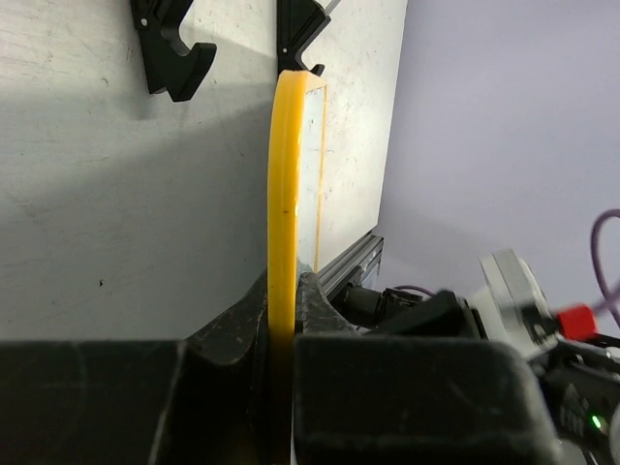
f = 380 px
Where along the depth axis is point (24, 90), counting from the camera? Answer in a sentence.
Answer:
It's roughly 14.1 cm from the lens.
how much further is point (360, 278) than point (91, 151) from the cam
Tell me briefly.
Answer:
Around 55.5 cm, I think.
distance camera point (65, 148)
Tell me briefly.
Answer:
Somewhere near 15.9 cm.
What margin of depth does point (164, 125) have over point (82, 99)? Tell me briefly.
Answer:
Around 4.6 cm, I think.
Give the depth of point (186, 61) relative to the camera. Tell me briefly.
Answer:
Estimated at 17.3 cm.
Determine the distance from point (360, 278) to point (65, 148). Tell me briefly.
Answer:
About 61.5 cm, straight-line.
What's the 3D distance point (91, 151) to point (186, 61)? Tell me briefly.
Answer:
Somewhere around 6.0 cm.
